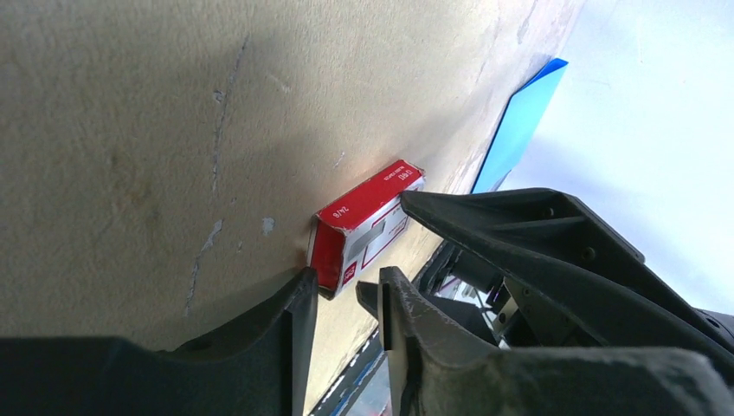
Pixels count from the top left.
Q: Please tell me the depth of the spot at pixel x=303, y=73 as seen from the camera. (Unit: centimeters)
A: about 9.7 centimeters
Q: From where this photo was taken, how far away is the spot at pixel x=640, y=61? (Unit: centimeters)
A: about 53.2 centimeters
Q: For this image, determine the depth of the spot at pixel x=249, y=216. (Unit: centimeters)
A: about 10.6 centimeters
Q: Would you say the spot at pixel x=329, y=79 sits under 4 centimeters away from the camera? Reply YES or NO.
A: NO
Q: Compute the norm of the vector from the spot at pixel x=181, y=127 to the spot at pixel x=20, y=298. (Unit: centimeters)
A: about 4.0 centimeters
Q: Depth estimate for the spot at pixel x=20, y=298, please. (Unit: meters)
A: about 0.063 meters
